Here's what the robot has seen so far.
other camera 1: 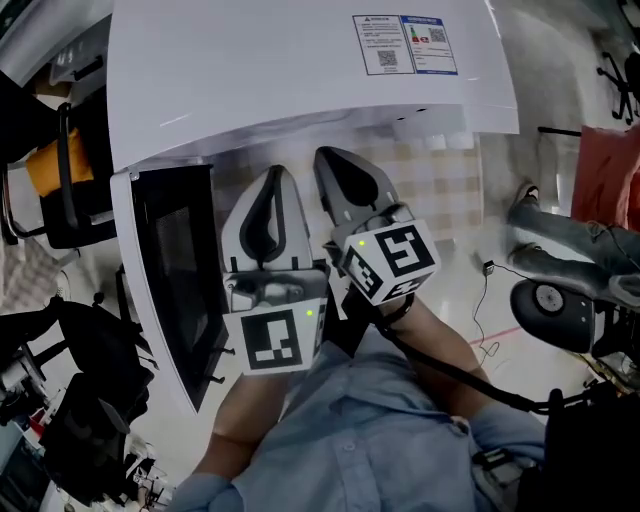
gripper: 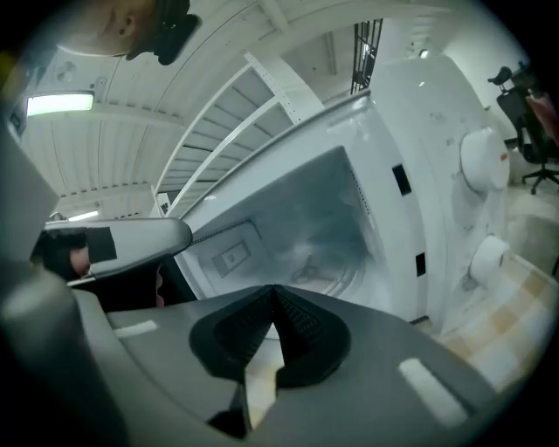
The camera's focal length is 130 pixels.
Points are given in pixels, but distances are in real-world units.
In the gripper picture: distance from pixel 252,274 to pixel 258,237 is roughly 117 mm
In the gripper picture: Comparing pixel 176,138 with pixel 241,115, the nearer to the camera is pixel 241,115.
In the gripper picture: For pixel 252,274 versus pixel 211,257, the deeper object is pixel 252,274.
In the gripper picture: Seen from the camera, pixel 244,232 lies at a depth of 376 mm.
